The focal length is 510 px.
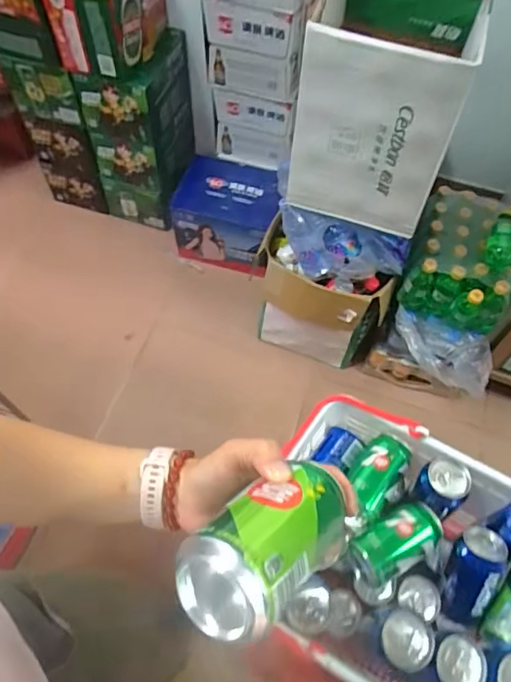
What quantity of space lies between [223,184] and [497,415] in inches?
41.42

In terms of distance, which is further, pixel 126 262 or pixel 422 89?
pixel 126 262

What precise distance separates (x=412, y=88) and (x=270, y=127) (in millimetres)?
747

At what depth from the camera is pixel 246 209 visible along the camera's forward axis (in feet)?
4.99

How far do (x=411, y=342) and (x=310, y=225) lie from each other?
369 mm

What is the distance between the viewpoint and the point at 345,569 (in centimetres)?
66.0

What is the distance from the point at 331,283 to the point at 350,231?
0.16 m

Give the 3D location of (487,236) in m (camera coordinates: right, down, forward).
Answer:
(0.546, -0.246, 1.192)

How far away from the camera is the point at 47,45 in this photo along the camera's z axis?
1373mm

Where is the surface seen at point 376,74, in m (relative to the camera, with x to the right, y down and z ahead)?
(0.193, -0.424, 0.818)

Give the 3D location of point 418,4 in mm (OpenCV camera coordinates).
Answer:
(323, -667, 1019)

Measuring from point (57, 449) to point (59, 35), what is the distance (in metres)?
1.31

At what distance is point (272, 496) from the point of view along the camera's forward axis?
0.992 ft

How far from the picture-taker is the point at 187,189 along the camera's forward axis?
5.003 feet

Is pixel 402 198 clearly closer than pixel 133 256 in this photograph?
Yes

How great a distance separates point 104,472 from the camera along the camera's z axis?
36.7cm

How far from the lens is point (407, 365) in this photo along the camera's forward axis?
1412 mm

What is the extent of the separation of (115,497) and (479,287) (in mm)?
1030

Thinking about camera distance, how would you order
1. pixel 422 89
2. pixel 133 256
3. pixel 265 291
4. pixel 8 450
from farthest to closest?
1. pixel 133 256
2. pixel 265 291
3. pixel 422 89
4. pixel 8 450

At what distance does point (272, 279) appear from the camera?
1.30 meters

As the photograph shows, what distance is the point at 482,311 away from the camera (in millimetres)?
1186

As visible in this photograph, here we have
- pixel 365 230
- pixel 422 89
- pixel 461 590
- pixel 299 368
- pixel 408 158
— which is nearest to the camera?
pixel 461 590
